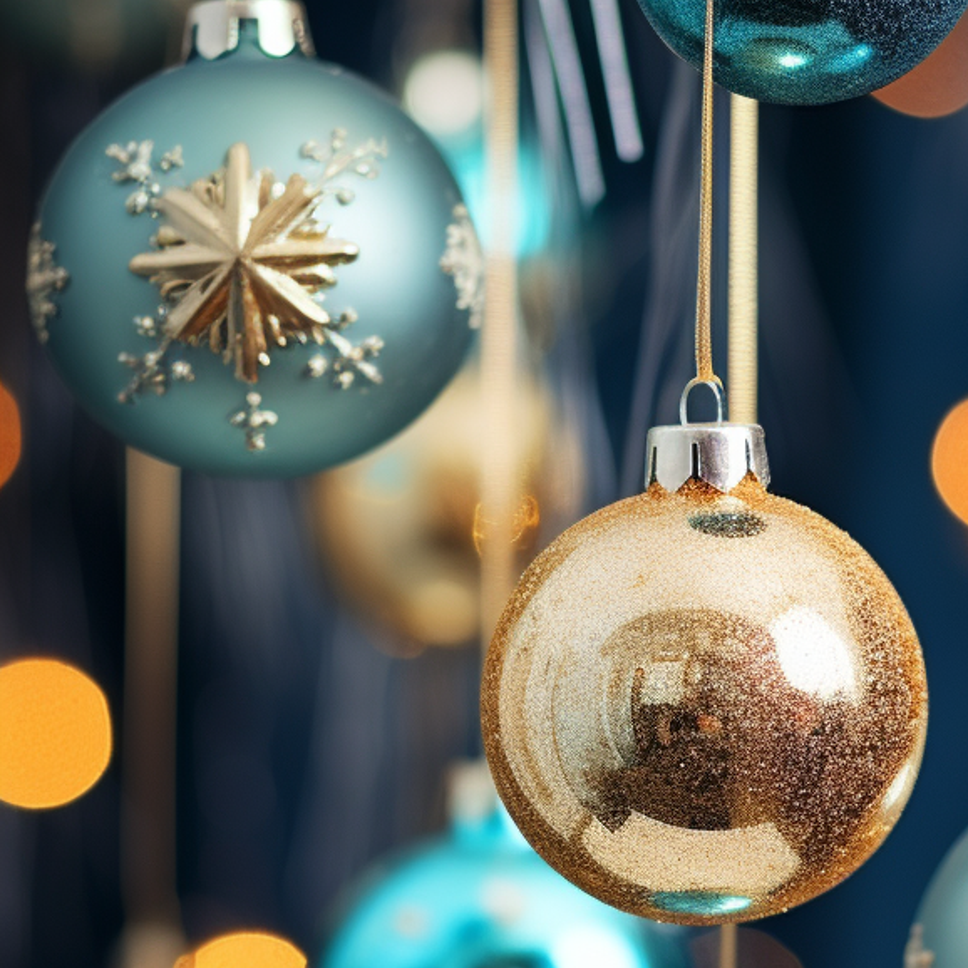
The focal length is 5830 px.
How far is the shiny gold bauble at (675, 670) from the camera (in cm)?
77.2
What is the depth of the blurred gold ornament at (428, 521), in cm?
102.4
